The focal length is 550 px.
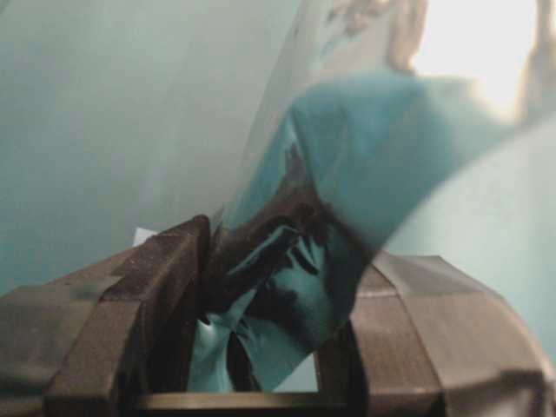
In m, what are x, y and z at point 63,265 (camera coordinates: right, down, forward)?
(-0.059, 0.017, 0.158)

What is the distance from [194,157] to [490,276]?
11.0 cm

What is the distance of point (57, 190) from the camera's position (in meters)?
0.169

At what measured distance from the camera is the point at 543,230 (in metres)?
0.203

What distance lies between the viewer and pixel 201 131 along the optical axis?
191mm

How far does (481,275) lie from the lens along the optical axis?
0.190 metres

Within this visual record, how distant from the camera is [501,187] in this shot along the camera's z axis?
0.208 meters

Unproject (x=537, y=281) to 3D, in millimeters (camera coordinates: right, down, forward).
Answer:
(95, 27, 194)

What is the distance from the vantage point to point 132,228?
16.8cm

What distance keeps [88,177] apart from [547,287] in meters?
0.160

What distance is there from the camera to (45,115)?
18.0 centimetres

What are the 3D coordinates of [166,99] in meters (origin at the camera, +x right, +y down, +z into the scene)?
(-0.036, -0.037, 0.195)

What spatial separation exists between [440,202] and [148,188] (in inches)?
4.08

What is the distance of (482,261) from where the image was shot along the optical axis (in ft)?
0.631

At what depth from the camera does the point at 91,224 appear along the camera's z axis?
0.166 meters

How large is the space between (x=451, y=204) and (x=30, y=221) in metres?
0.142

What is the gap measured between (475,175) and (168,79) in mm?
120
